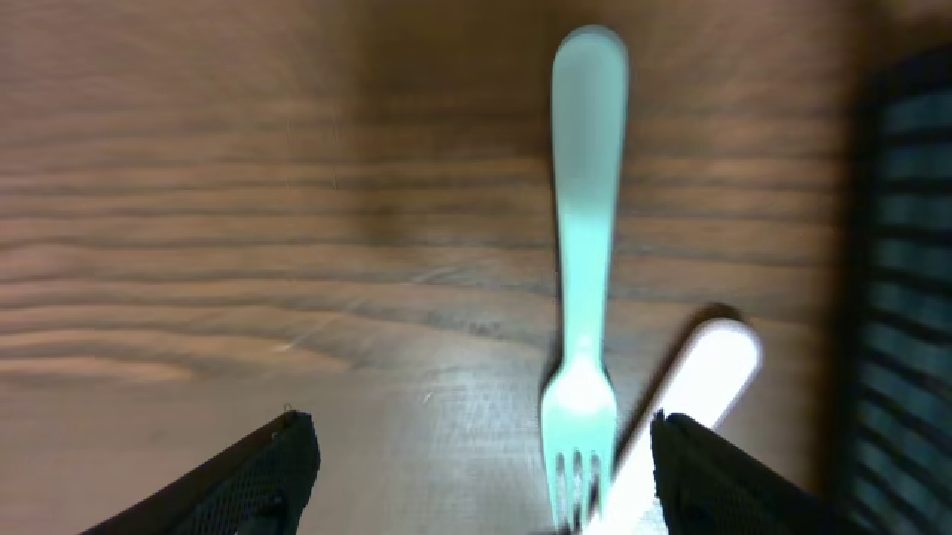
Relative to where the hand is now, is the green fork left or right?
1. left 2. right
2
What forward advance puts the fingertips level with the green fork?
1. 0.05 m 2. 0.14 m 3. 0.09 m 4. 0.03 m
3
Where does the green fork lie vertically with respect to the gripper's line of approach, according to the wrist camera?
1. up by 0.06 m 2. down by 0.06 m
1
